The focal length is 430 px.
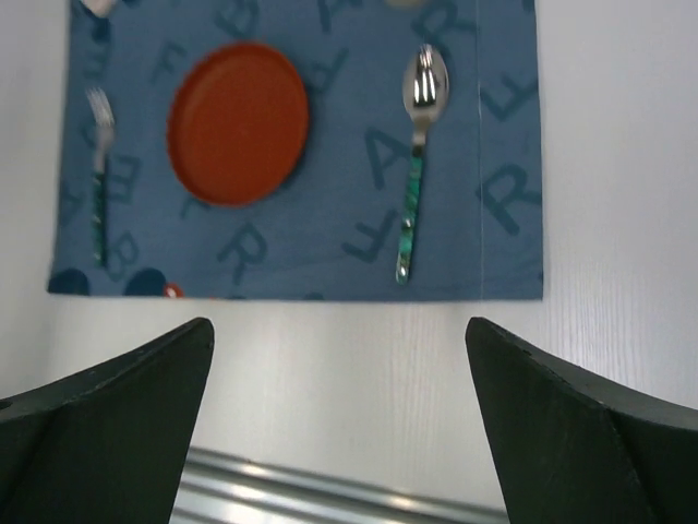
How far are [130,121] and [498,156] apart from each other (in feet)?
1.423

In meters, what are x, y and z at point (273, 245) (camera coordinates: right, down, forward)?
(-0.078, -0.021, 0.443)

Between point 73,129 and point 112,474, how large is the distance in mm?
604

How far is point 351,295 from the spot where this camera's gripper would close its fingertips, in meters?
0.264

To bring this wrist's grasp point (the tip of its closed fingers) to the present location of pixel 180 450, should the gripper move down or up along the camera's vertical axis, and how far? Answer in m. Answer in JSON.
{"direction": "down", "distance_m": 0.032}

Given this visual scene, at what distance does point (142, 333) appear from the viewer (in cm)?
49.5

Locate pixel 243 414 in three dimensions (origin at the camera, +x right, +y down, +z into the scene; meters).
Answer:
(-0.110, 0.155, 0.445)

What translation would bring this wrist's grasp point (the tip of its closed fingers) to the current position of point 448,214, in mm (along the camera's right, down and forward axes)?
(94, -66, 238)

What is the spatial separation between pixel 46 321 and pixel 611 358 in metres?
0.637

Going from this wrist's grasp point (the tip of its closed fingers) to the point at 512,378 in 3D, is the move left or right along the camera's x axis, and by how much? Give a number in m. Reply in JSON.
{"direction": "right", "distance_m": 0.046}

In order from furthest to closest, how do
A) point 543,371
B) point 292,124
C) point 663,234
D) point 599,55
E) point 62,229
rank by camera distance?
point 62,229
point 292,124
point 599,55
point 663,234
point 543,371

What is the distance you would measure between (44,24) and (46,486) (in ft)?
2.432

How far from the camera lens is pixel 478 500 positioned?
1.202 feet

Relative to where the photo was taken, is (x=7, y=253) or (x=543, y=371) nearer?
(x=543, y=371)

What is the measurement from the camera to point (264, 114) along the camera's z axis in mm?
455

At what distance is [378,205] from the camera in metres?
0.410

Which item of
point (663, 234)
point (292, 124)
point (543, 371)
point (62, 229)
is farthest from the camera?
point (62, 229)

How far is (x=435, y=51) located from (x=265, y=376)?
353 mm

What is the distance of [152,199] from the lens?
1.640 ft

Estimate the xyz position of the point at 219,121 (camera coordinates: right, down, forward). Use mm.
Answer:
(-144, -160, 473)

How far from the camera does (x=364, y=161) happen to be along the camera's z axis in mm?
417

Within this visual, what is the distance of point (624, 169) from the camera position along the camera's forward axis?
0.345 meters

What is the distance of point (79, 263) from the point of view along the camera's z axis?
0.532 metres

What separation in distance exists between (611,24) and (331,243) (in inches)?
12.09

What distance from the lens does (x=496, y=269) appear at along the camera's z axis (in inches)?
14.59

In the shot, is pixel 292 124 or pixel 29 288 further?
pixel 29 288

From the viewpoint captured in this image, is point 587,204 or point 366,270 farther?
point 366,270
